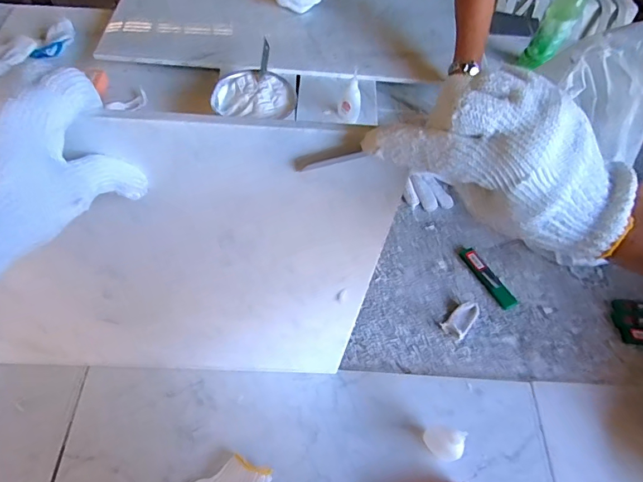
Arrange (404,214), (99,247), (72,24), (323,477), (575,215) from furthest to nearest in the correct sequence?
(72,24) → (404,214) → (323,477) → (99,247) → (575,215)

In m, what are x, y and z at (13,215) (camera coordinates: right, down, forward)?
(-0.158, -0.013, 0.211)

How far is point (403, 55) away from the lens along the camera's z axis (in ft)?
3.00

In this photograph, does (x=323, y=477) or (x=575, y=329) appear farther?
(x=575, y=329)

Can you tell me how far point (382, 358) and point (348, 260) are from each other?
289 millimetres

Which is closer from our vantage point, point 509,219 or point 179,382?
point 509,219

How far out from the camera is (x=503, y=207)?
0.823 ft

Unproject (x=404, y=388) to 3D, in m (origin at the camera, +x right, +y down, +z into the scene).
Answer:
(0.114, 0.207, 0.589)

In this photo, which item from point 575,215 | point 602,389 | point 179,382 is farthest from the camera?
point 602,389

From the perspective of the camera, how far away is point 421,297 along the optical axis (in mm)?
679

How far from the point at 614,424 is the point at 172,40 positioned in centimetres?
102.8

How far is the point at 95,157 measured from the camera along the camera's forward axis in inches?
10.43

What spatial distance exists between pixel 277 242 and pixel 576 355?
53.6 centimetres

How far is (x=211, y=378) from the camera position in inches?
22.20

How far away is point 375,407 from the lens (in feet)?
1.85

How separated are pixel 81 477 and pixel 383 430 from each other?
1.233 ft

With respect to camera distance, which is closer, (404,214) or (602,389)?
(602,389)

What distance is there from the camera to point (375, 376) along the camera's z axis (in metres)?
0.60

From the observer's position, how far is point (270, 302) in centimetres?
43.2

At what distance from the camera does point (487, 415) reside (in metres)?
0.57

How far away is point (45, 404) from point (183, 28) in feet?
2.53

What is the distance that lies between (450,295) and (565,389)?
0.20 m

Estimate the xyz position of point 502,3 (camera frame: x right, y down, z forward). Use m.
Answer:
(0.756, -0.995, 1.882)
